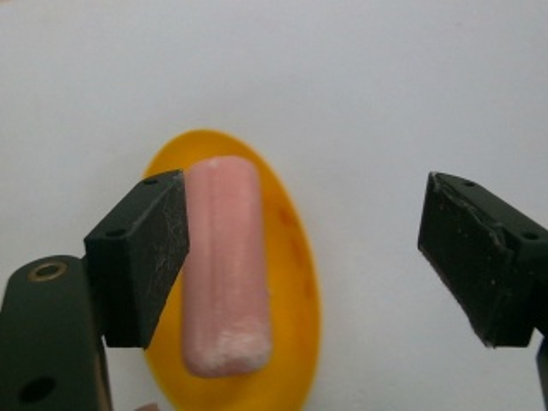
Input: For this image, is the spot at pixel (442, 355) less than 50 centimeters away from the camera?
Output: yep
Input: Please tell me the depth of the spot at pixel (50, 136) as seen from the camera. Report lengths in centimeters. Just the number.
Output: 22.5
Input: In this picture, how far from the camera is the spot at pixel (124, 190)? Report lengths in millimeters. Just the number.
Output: 214
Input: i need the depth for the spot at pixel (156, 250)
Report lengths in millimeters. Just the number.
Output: 88
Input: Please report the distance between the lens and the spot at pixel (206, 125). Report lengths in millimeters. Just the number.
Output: 239
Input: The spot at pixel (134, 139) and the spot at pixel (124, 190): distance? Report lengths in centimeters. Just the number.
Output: 3.6
